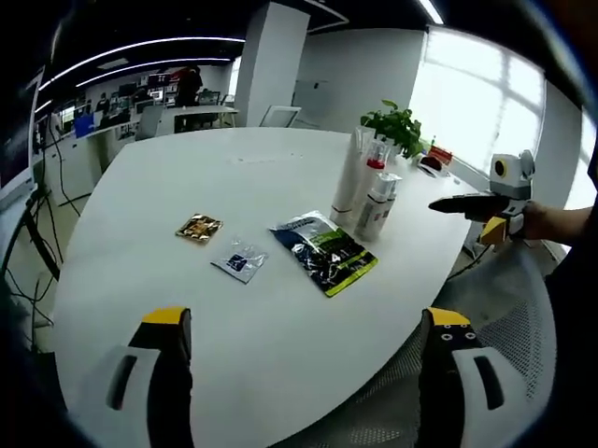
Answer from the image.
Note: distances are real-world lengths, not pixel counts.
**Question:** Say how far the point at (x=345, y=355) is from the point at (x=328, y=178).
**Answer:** about 47.4 cm

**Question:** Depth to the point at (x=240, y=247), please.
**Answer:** about 28.5 cm

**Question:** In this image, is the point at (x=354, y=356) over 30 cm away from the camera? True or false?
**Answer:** false

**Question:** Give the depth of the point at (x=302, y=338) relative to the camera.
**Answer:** about 19.0 cm

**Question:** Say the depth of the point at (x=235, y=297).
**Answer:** about 21.7 cm

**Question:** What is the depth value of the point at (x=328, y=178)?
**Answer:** about 56.3 cm

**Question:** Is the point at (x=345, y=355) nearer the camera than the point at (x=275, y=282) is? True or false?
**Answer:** true

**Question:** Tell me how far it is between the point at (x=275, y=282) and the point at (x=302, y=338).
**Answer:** about 8.3 cm

